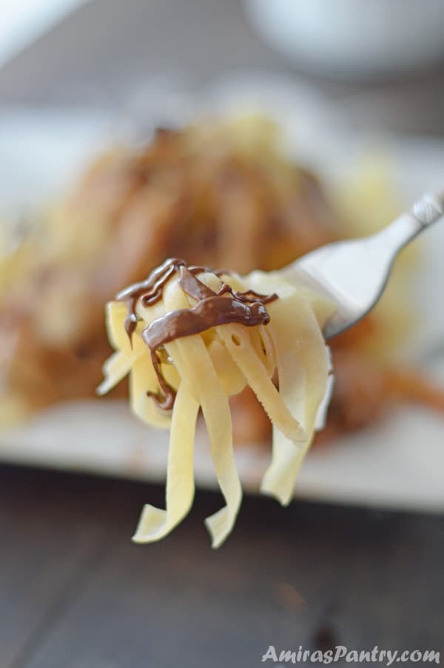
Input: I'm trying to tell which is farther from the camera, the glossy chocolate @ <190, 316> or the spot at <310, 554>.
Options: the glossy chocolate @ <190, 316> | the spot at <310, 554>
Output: the spot at <310, 554>
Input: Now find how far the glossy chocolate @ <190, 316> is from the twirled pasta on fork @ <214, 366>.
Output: 0.7 in.
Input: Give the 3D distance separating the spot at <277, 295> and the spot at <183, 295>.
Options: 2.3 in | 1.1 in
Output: 1.1 in
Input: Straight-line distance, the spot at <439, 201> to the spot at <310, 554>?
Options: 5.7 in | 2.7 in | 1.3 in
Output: 5.7 in
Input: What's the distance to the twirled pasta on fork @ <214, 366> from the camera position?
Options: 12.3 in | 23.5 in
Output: 12.3 in
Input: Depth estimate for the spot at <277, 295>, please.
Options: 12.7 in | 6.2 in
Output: 12.7 in
